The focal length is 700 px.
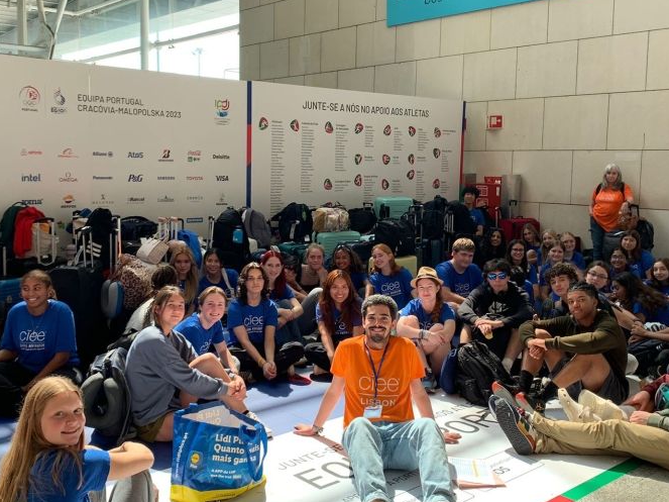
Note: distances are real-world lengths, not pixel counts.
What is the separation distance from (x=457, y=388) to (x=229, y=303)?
2029 mm

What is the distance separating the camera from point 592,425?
4.32 metres

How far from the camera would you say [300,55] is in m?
14.6

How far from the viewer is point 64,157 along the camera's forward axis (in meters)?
7.69

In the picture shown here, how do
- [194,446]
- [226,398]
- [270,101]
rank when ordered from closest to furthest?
[194,446], [226,398], [270,101]

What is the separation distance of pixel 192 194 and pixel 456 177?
17.6 feet

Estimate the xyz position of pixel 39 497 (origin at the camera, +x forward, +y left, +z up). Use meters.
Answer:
(2.18, 0.93, -0.78)

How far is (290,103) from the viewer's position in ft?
32.6

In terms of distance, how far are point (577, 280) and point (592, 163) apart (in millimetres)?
5406

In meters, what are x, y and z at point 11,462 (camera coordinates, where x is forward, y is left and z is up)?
(2.24, 1.05, -0.69)

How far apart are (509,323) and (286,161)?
5163mm

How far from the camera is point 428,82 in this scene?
1261cm

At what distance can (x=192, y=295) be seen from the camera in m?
5.90

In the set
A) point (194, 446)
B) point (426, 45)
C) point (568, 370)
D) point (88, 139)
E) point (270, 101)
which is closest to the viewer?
point (194, 446)

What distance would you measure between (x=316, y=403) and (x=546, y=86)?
25.1 ft

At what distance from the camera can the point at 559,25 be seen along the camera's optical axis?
10.8 metres

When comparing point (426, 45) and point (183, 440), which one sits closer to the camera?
point (183, 440)

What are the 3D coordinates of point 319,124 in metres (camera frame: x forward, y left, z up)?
(10.33, 0.23, 1.87)

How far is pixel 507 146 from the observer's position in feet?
38.8

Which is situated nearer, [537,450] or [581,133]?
[537,450]

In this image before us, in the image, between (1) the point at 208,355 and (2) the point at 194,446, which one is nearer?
(2) the point at 194,446

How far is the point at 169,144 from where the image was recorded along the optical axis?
8.61 m

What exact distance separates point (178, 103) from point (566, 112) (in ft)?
19.7
